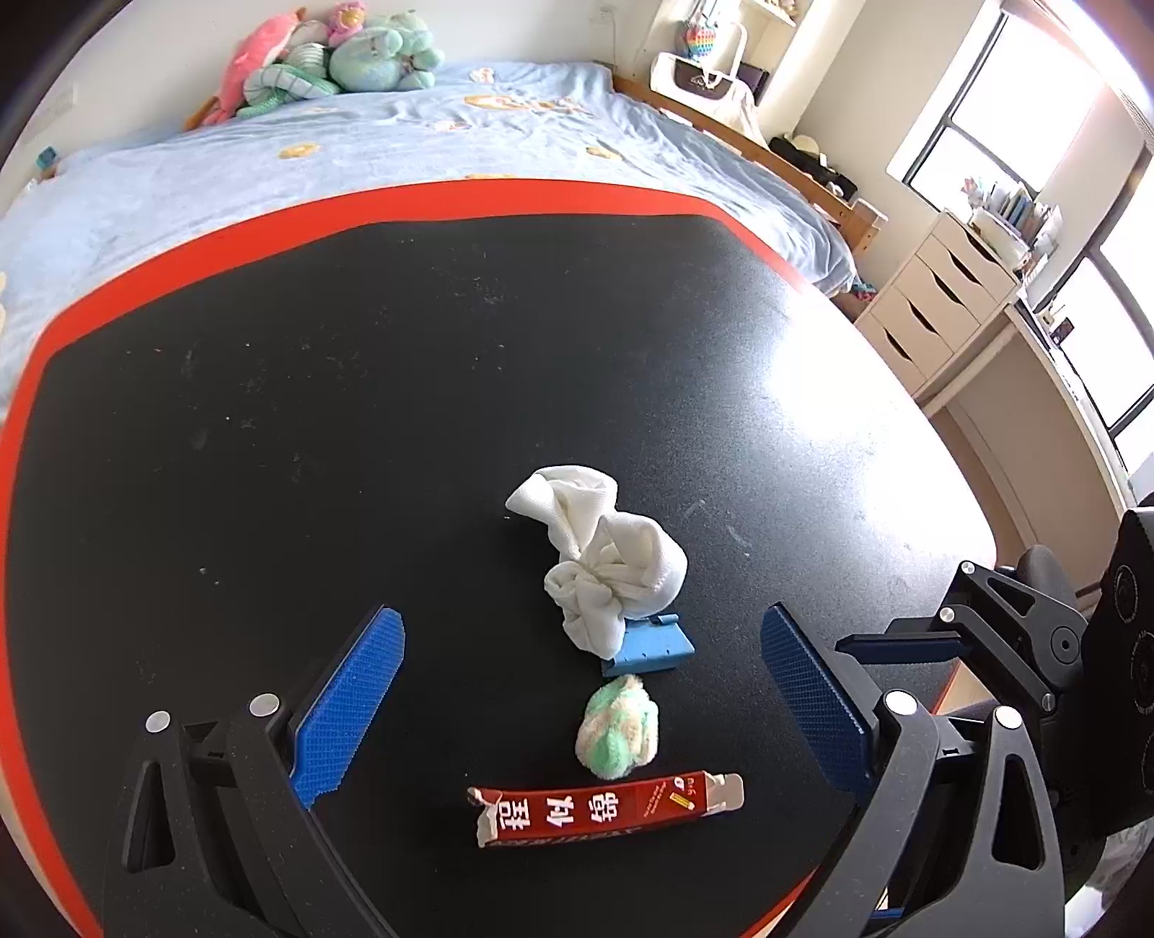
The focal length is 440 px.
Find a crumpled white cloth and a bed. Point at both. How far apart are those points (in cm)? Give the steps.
Crumpled white cloth: pixel (602, 559), depth: about 13.3 cm
Bed: pixel (360, 145), depth: about 45.6 cm
Offset across the image: about 64.0 cm
Depth offset = 45.6 - 13.3 = 32.3 cm
Total distance = sqrt(offset across the image^2 + depth offset^2) = sqrt(64.0^2 + 32.3^2) = 71.7 cm
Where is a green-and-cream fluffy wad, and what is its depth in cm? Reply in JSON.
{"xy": [617, 727], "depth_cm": 12.6}
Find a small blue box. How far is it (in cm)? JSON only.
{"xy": [649, 646], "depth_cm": 14.8}
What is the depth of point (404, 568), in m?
0.149
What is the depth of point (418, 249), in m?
0.242
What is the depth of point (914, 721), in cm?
5.5
